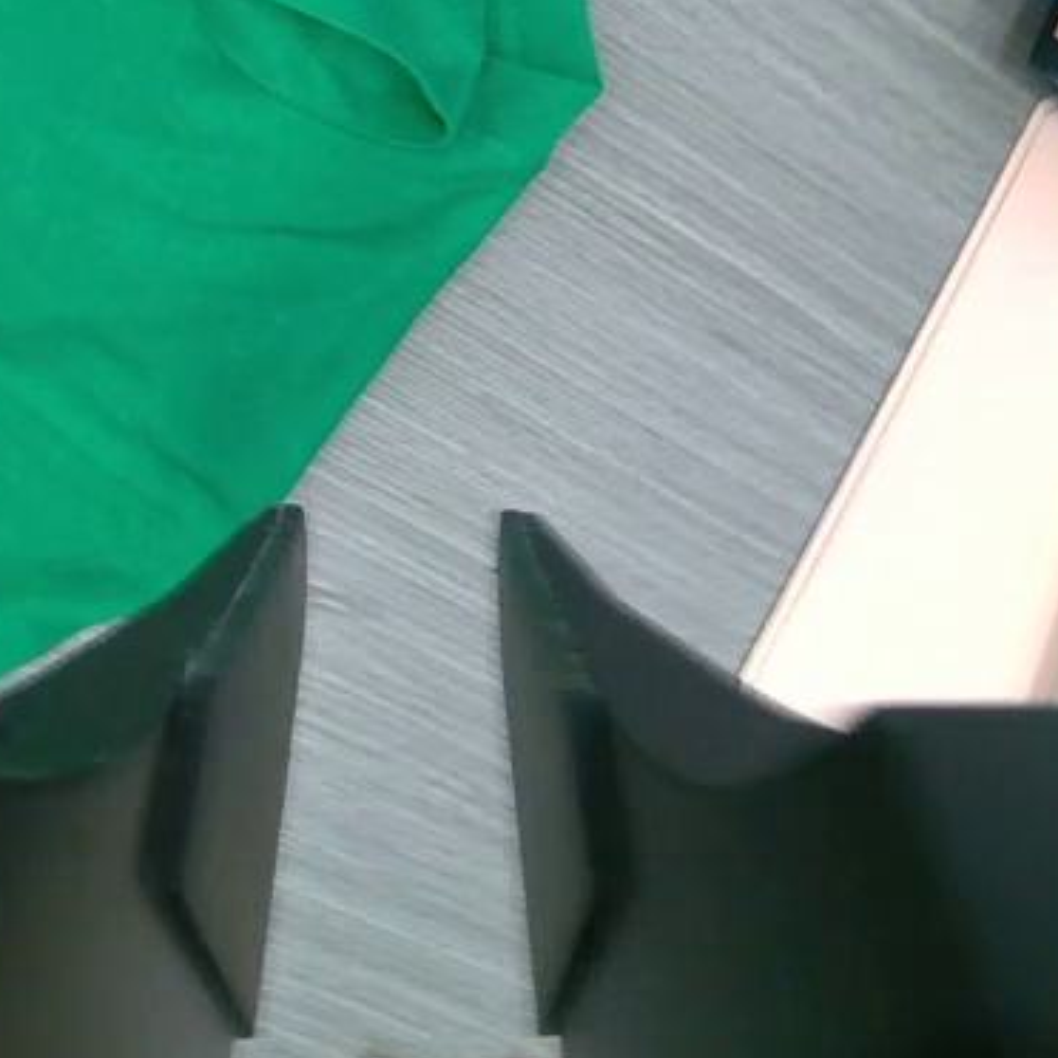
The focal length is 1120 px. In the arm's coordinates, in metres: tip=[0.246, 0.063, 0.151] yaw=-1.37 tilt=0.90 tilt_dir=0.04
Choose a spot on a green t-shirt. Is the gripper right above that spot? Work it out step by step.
Green t-shirt: at (18, 100)
Where the gripper would land: (296, 472)
Error right in the image: about -0.069 m
Error up in the image: about 0.089 m
Image right, in the arm's axes = (cos(yaw), sin(yaw)) = (cos(-1.37), sin(-1.37)) = (0.199, -0.980)
Image up, in the arm's axes = (-sin(yaw), cos(yaw)) = (0.980, 0.199)
Move = error right * image right + error up * image up = -0.069 * (0.199, -0.980) + 0.089 * (0.980, 0.199) = (0.073, 0.085) m
New position = tip + move = (0.246, 0.063) + (0.073, 0.085) = (0.319, 0.148) m
Length of the move = sqrt(0.073^2 + 0.085^2) = 0.112 m
Lined up (within 0.02 m)? 0.112 >= 0.02, so no
